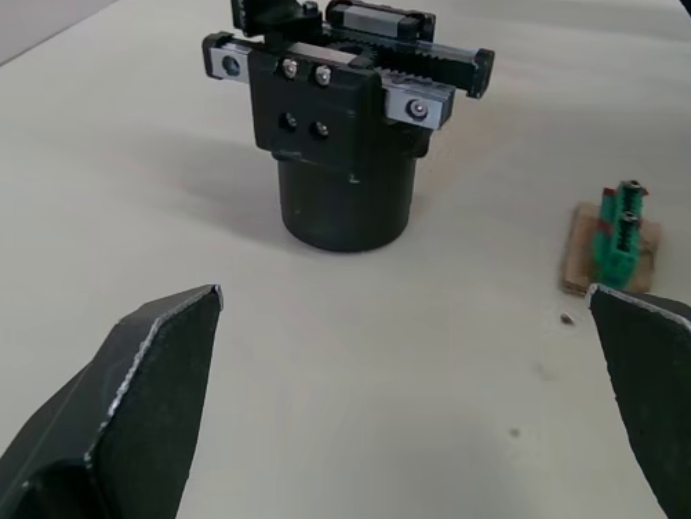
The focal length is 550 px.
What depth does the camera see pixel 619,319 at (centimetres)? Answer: 9.0 cm
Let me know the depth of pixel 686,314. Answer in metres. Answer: 0.075 m
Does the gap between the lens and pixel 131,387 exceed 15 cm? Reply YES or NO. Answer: NO
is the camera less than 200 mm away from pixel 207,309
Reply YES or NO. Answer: YES
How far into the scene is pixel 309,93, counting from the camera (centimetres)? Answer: 14.5 cm
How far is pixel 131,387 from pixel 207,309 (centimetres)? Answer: 3.0 cm
